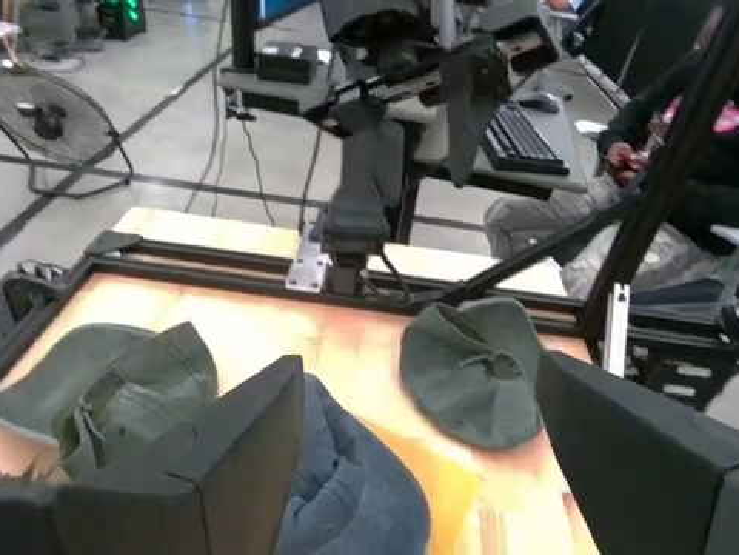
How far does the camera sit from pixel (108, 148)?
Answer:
8.2 feet
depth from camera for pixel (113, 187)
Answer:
8.5 feet
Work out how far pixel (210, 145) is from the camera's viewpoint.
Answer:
10.2 feet
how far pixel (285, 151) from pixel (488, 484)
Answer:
9.5 feet
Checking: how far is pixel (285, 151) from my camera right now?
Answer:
10.3 feet
